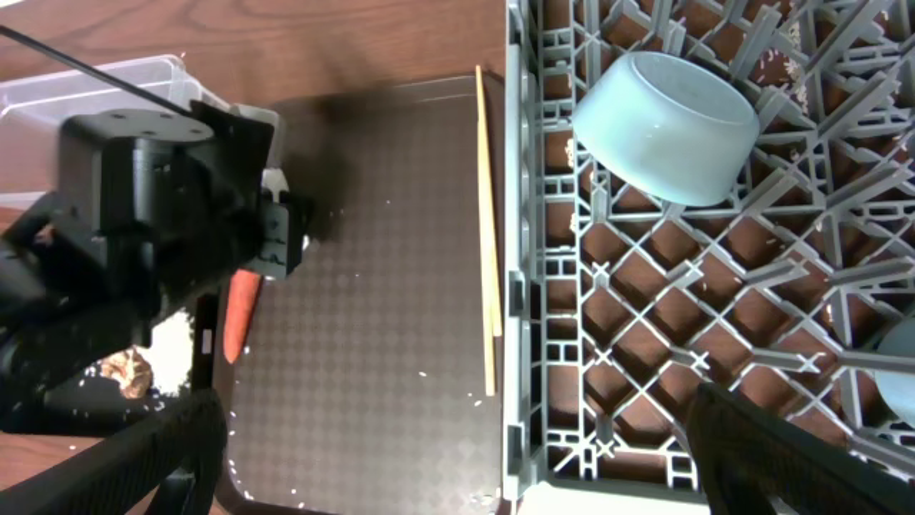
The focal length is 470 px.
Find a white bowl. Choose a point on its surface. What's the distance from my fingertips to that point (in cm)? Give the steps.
Where the fingertips would meet: at (451, 425), depth ≈ 9.5 cm
White bowl: at (665, 123), depth ≈ 26.1 cm
Ahead = object depth - fingertip depth = 26.1 - 9.5 = 16.6 cm
Right of the fingertips ≈ 12.0 cm
Down from the fingertips ≈ -10.9 cm
Distance = √(ahead² + right² + down²) = √(16.6² + 12.0² + (-10.9)²) = 23.2 cm
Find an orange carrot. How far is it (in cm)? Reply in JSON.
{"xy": [236, 305], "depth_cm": 45.1}
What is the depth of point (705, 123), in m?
0.259
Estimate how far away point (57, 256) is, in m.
0.258
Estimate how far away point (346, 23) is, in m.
0.495
